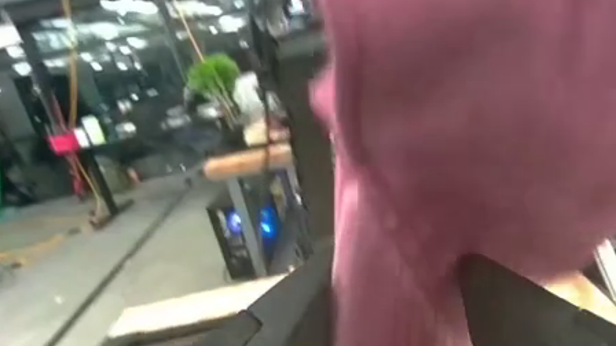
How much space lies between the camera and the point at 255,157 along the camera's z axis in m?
1.922

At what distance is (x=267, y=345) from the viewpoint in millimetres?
62

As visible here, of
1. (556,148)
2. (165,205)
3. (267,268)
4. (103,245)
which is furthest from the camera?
(165,205)

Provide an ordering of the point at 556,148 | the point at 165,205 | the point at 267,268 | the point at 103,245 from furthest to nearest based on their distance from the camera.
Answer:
the point at 165,205 > the point at 103,245 > the point at 267,268 > the point at 556,148

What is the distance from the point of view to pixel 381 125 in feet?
0.295

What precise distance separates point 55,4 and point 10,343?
3.413 m

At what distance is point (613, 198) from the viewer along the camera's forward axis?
97mm

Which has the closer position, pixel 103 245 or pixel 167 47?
pixel 103 245

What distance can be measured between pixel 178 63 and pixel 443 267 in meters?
5.010

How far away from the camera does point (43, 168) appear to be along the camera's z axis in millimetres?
5251

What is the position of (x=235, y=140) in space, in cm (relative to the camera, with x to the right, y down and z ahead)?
(-33.1, -14.7, 215.2)

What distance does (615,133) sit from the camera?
0.089m

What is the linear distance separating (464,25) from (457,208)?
0.038 m

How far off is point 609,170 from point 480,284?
4.1 centimetres

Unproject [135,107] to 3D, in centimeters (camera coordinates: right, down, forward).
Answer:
(-167.9, -63.2, 463.5)

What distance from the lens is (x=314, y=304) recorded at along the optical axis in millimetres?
79

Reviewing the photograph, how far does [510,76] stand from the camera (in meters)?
0.085

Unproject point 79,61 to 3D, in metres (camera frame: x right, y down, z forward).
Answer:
(-2.301, -1.126, 4.859)

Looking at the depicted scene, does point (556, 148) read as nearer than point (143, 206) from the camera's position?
Yes

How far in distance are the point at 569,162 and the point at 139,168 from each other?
5593 millimetres

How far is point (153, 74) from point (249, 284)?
442.7cm

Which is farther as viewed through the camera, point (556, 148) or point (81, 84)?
point (81, 84)

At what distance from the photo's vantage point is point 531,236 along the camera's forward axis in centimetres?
10.1
